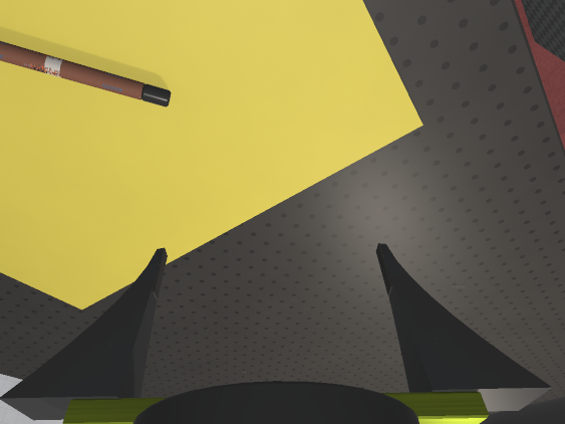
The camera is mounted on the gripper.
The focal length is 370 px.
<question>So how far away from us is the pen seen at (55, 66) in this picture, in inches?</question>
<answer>7.4 inches.</answer>
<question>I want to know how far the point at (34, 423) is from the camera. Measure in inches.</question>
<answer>21.0 inches.</answer>
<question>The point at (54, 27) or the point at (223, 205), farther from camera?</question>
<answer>The point at (223, 205).</answer>
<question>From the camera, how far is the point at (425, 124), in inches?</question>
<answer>9.5 inches.</answer>
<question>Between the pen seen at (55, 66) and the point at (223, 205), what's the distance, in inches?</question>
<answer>5.4 inches.</answer>
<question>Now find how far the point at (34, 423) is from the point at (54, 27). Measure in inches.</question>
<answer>23.3 inches.</answer>
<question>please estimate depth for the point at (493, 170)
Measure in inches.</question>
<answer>10.8 inches.</answer>
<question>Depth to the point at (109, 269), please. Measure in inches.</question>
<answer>12.8 inches.</answer>
